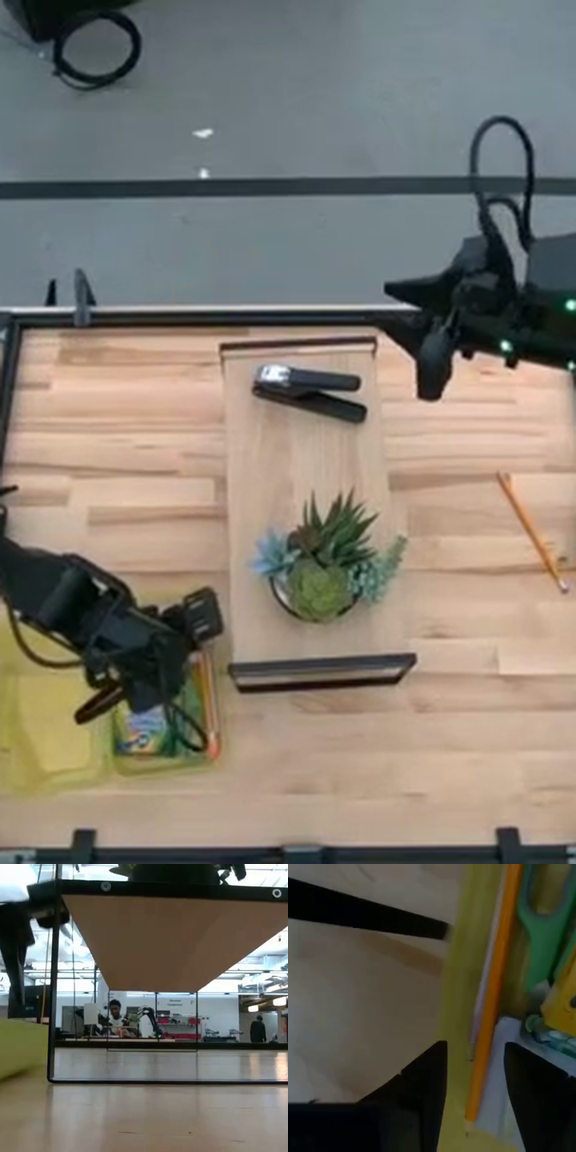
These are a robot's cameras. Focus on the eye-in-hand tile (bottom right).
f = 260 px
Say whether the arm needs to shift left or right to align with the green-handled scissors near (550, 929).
right
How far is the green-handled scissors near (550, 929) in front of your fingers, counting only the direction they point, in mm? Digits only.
39
